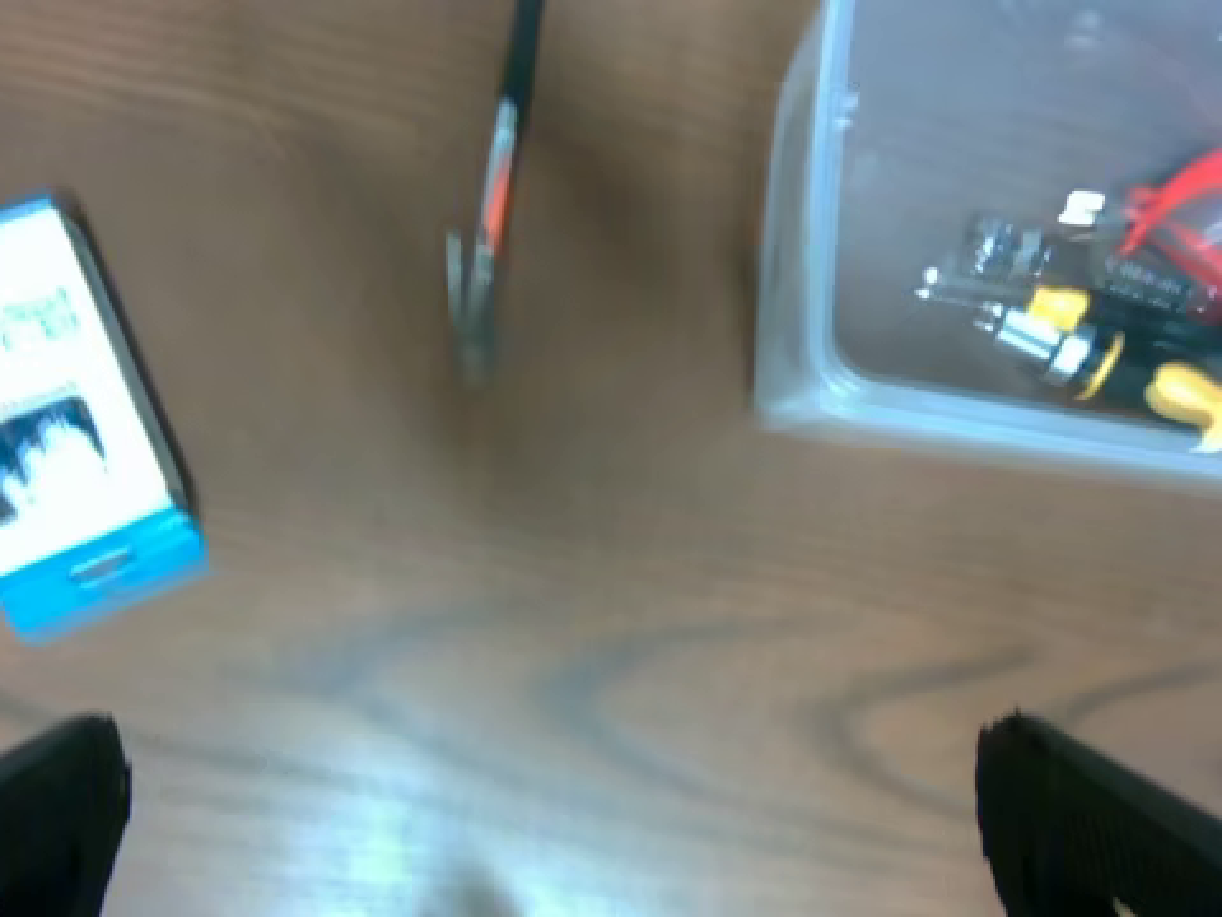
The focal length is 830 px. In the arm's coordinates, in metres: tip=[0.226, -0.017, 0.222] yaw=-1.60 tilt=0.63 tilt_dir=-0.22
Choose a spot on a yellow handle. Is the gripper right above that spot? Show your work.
Yellow handle: at (1190, 398)
Where the gripper would land: (496, 638)
Gap right in the image: about 0.286 m
Gap up in the image: about 0.099 m
Image right, in the arm's axes = (cos(yaw), sin(yaw)) = (cos(-1.60), sin(-1.60)) = (-0.029, -1.000)
Image up, in the arm's axes = (-sin(yaw), cos(yaw)) = (1.000, -0.029)
Move = gap right * image right + gap up * image up = 0.286 * (-0.029, -1.000) + 0.099 * (1.000, -0.029) = (0.091, -0.289) m
New position = tip + move = (0.226, -0.017) + (0.091, -0.289) = (0.317, -0.306) m
Length of the move = sqrt(0.091^2 + (-0.289)^2) = 0.303 m
Lined up (within 0.02 m)? 0.303 >= 0.02, so no
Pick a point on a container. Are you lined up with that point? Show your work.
Container: at (968, 105)
Where the gripper would land: (496, 638)
Gap right in the image: about 0.213 m
Gap up in the image: about 0.242 m
Image right, in the arm's axes = (cos(yaw), sin(yaw)) = (cos(-1.60), sin(-1.60)) = (-0.029, -1.000)
Image up, in the arm's axes = (-sin(yaw), cos(yaw)) = (1.000, -0.029)
Move = gap right * image right + gap up * image up = 0.213 * (-0.029, -1.000) + 0.242 * (1.000, -0.029) = (0.236, -0.220) m
New position = tip + move = (0.226, -0.017) + (0.236, -0.220) = (0.462, -0.237) m
Length of the move = sqrt(0.236^2 + (-0.220)^2) = 0.323 m
Lined up (within 0.02 m)? 0.323 >= 0.02, so no
